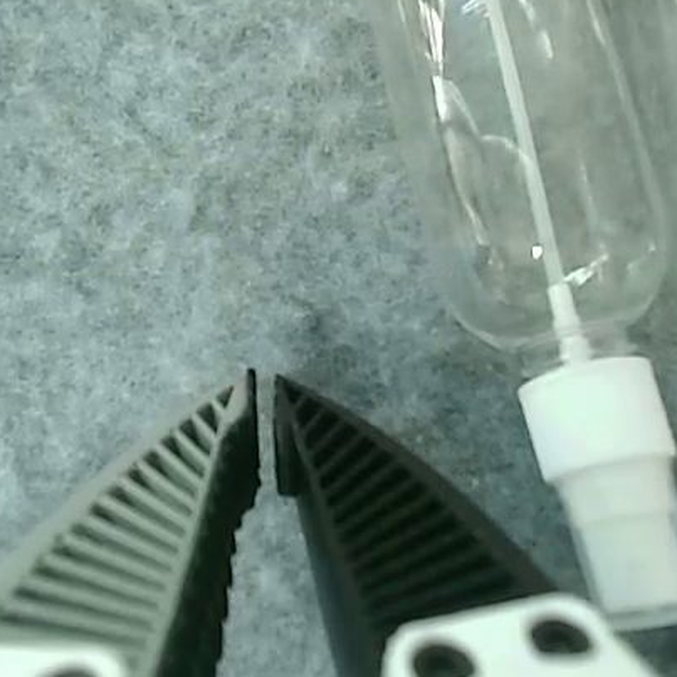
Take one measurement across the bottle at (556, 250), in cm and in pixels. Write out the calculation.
True span: about 4.6 cm
Endpoints: (438, 281), (664, 222)
Span in the image = sqrt((664 - 438)^2 + (281 - 222)^2) = 234 px
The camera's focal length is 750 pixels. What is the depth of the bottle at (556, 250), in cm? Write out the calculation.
Distance = focal length * true span / span in the image = 750 * 4.6 / 234 = 14.7 cm
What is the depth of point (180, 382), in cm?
16.1
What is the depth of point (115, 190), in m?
0.167
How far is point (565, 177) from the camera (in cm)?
14.8
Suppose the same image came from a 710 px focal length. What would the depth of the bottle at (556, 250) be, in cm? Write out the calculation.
Distance = focal length * true span / span in the image = 710 * 4.6 / 234 = 14.0 cm
